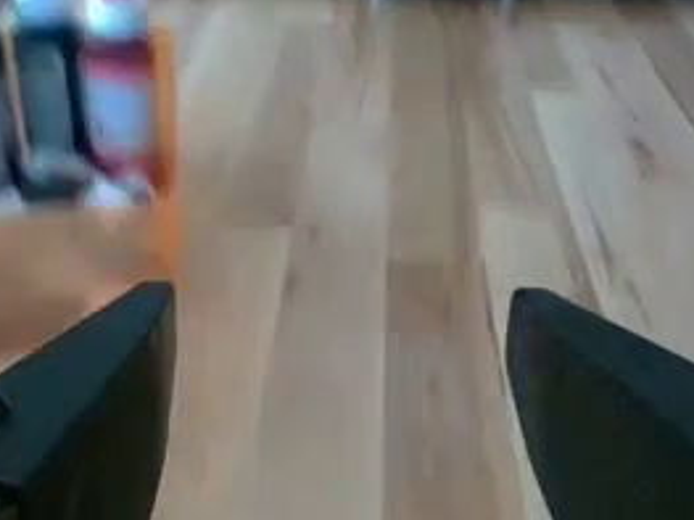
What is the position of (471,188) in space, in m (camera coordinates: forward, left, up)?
(0.453, -0.064, 0.038)

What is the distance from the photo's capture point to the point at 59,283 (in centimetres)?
31.3

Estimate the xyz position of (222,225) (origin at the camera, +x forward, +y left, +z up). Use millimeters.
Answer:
(416, 61, 17)

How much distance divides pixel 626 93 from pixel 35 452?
553 millimetres

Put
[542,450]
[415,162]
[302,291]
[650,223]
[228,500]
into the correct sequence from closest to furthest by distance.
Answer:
[542,450], [228,500], [302,291], [650,223], [415,162]

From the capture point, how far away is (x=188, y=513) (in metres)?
0.283

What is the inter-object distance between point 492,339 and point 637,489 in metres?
0.275

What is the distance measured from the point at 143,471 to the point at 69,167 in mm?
354

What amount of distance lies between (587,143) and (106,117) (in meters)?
0.271

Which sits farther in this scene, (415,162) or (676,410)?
(415,162)

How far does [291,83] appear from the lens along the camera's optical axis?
0.558 metres

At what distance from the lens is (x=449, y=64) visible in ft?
1.944

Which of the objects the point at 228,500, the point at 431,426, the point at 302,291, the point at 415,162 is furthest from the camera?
the point at 415,162

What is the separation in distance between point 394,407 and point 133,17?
20.8cm

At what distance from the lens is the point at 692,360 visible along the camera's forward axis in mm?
352

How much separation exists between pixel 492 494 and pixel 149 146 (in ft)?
0.746

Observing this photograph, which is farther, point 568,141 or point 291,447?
point 568,141

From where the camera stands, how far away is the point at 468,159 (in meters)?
0.478

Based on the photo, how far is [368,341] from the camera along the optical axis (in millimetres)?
352

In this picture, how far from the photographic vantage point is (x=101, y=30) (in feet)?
1.239

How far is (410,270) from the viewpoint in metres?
0.391

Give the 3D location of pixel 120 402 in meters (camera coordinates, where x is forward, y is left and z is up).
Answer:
(0.077, 0.020, -0.013)

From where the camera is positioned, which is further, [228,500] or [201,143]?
[201,143]
